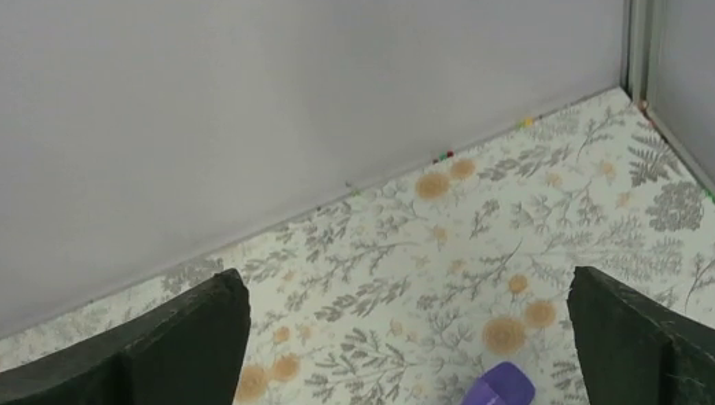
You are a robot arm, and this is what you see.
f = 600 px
**Question:** Estimate the real-world distance between the surface at (637, 276) and the surface at (372, 198). (in cm) Return JSON.
**Answer:** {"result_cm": 30.5}

**Question:** Under 69 cm from the camera, the surface at (637, 276)? Return JSON.
**Answer:** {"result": true}

**Question:** closer to camera: the surface at (104, 132) or the surface at (372, 198)? Return JSON.
**Answer:** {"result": "surface at (104, 132)"}

